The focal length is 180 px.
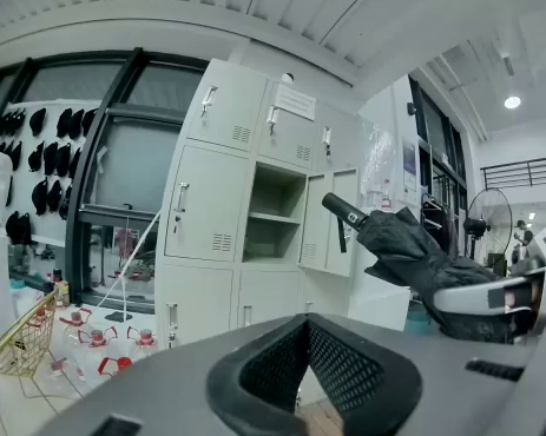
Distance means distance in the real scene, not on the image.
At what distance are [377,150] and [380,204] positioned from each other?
0.383 meters

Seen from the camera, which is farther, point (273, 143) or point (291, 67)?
point (291, 67)

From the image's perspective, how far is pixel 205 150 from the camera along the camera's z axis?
66.7 cm

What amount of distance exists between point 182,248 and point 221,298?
0.790 feet

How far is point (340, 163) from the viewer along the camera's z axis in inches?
34.10

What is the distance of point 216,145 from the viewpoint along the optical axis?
2.233ft

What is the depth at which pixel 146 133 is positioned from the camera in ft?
4.172

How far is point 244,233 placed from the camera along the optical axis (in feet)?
2.295

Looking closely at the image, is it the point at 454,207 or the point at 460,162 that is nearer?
the point at 454,207

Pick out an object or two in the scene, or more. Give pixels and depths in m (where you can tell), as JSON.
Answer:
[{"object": "umbrella", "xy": [418, 255], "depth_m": 0.168}, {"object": "open locker", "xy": [260, 212]}]

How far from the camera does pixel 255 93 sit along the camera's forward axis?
0.738 metres

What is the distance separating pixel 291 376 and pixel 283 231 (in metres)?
0.947

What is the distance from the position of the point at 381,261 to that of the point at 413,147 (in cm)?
257.2

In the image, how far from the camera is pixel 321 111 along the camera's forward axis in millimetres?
847

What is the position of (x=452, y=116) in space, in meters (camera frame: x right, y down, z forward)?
(5.047, -3.081, 3.181)

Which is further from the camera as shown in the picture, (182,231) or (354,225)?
(182,231)

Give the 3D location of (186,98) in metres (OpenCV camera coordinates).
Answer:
(-0.785, -1.040, 1.362)

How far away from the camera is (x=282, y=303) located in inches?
28.75
